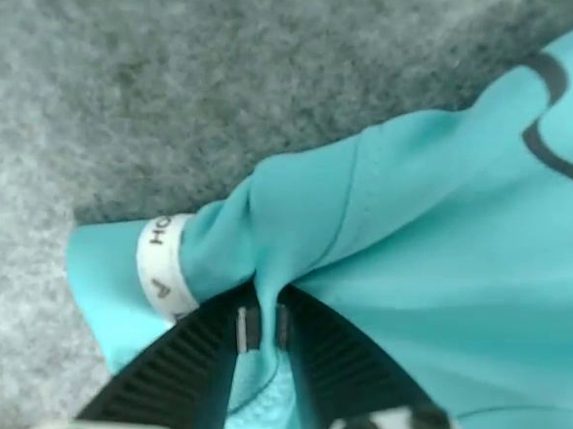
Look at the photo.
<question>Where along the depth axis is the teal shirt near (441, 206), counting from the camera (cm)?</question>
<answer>About 10.3cm.</answer>
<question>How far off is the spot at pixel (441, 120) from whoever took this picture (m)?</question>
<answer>About 0.093m.</answer>
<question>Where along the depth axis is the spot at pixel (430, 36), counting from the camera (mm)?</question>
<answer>About 88mm.</answer>
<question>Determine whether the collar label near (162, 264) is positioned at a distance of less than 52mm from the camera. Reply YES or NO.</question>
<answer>NO.</answer>
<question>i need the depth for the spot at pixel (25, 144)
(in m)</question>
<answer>About 0.091m.</answer>
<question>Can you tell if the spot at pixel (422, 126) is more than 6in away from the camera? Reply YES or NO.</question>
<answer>NO.</answer>
